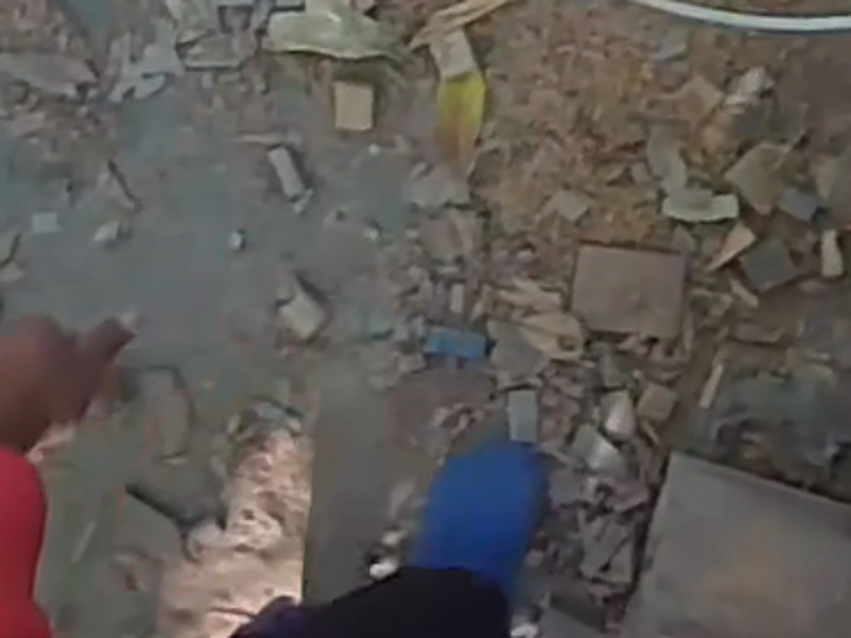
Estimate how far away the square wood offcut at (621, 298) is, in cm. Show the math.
Endpoints: (570, 293), (684, 293)
Physical size ≈ 11.8 cm
Size in the image = 684 - 570 = 114 px
Focal length ≈ 1330 px
Depth = focal length × physical size / size in the image = 1330 × 11.8 / 114 = 137.7 cm
